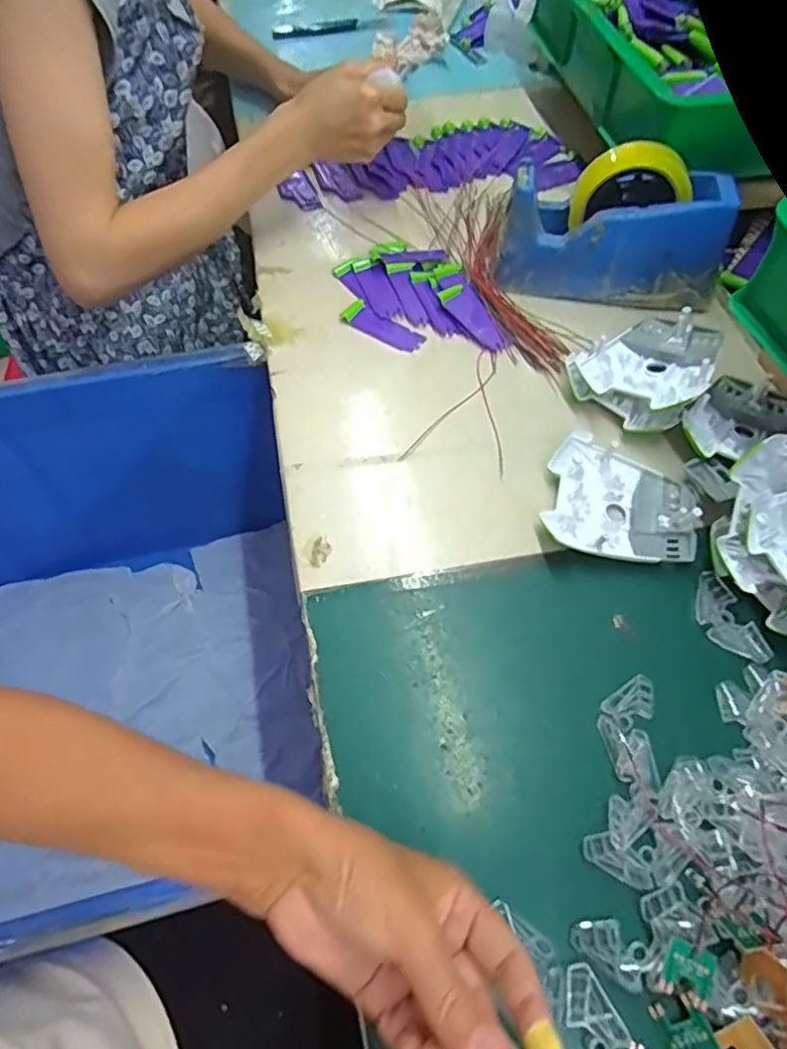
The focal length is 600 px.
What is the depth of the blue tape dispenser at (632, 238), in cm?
54.5
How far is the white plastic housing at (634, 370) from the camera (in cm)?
50.7
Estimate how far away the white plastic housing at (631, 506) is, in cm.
45.1
